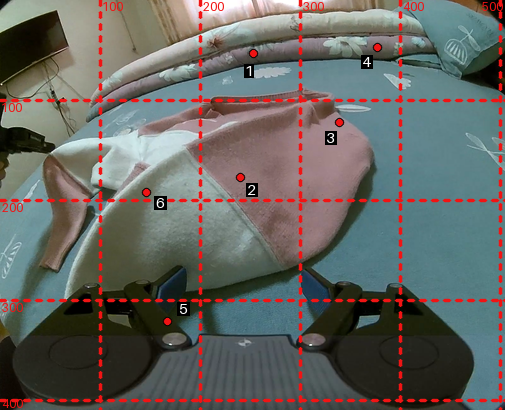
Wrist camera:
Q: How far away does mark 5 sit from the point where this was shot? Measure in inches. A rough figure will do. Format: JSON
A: {"value_in": 3}
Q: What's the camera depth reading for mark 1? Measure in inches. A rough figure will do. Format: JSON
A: {"value_in": 30}
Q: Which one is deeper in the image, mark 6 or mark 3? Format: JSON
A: {"value": "mark 3"}
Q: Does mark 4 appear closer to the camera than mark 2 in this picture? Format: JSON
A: {"value": false}
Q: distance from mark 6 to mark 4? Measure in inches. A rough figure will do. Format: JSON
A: {"value_in": 37}
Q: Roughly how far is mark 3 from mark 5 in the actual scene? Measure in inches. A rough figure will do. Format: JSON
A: {"value_in": 13}
